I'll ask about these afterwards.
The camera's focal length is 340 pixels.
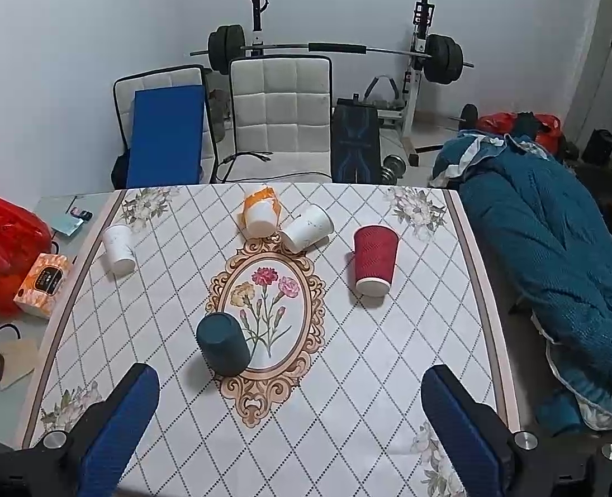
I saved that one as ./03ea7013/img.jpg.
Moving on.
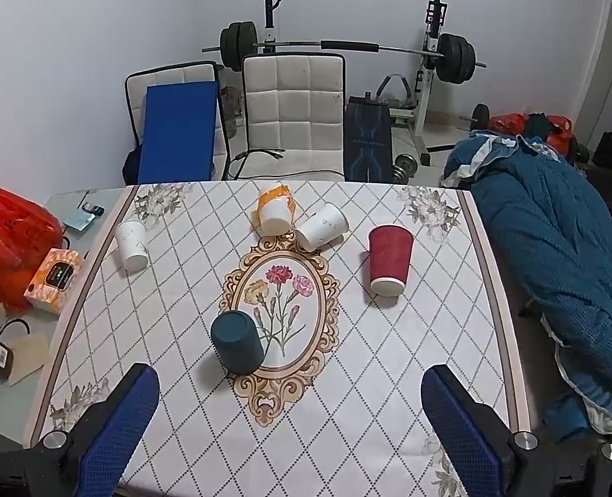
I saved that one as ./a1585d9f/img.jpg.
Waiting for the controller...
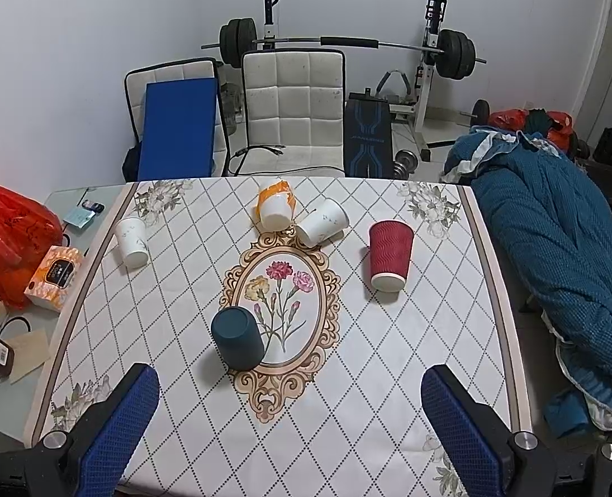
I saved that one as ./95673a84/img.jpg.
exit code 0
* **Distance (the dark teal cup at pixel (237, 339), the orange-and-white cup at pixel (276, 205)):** 302 millimeters
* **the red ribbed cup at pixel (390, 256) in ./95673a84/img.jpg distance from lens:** 579 millimeters
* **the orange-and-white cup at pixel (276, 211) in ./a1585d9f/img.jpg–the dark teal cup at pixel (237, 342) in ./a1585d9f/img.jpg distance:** 298 millimeters
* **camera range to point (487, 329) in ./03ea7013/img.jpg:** 568 millimeters
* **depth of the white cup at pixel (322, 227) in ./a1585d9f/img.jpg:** 646 millimeters
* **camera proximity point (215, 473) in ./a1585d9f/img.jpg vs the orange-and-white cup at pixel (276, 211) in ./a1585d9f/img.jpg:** Point (215, 473) in ./a1585d9f/img.jpg
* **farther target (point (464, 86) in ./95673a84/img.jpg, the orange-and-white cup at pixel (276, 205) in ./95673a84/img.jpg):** Point (464, 86) in ./95673a84/img.jpg
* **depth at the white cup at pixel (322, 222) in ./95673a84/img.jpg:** 644 millimeters
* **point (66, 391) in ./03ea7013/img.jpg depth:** 468 millimeters
